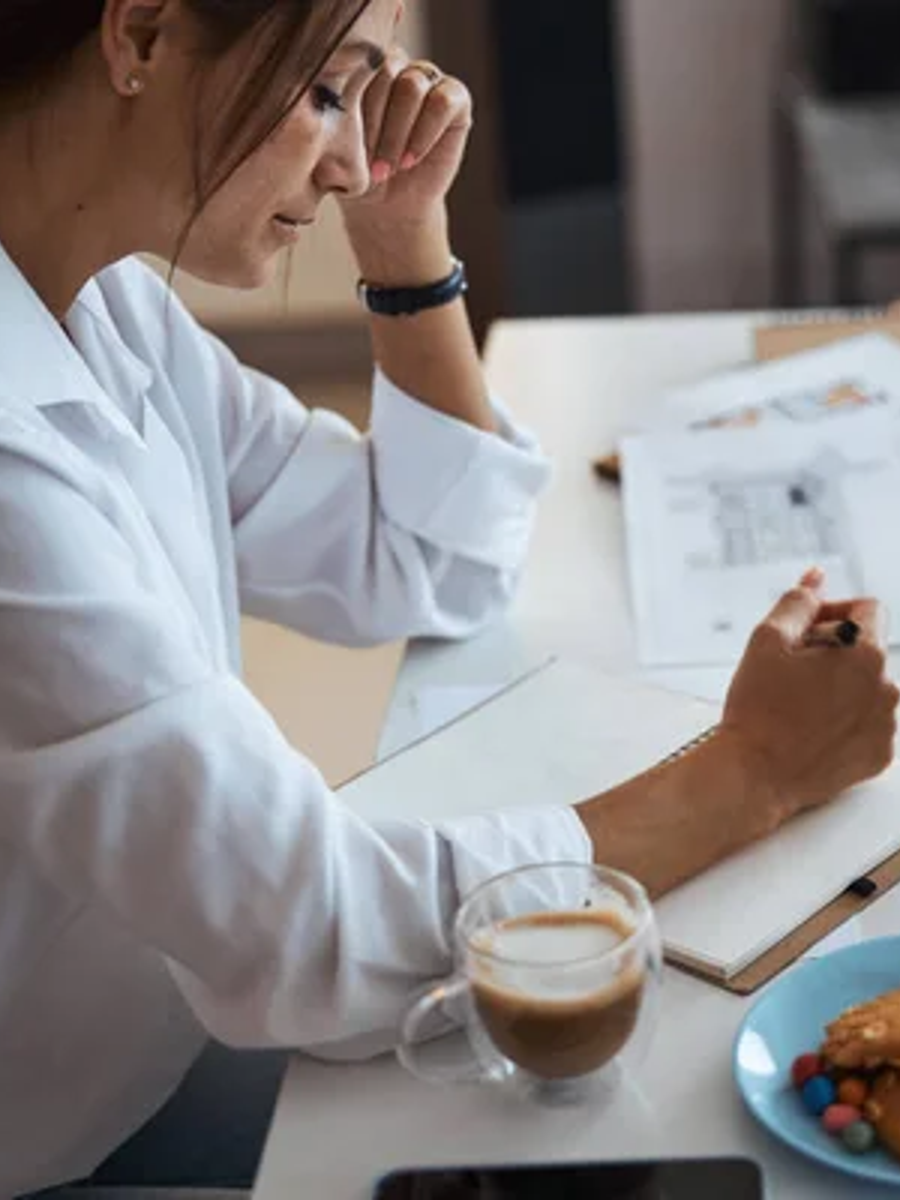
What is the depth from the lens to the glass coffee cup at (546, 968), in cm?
98.5
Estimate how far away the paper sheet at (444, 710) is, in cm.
138.2
